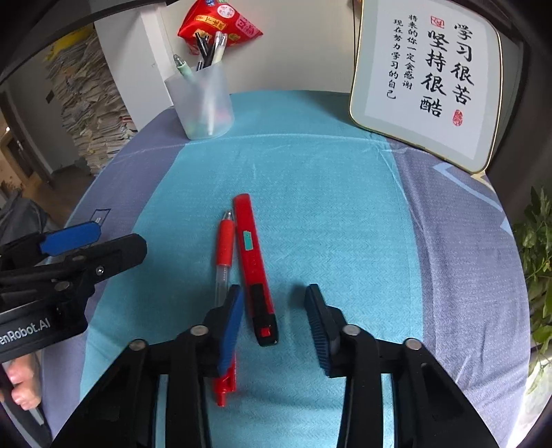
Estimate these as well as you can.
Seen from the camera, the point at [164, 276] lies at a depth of 14.5 centimeters.
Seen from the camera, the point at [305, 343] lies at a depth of 11.0 centimeters.
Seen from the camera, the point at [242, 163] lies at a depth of 20.5 centimeters.
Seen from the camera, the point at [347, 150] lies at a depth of 19.9 centimeters.
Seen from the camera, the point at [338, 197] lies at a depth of 16.7 centimeters.
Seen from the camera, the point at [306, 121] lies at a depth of 24.0 centimeters.
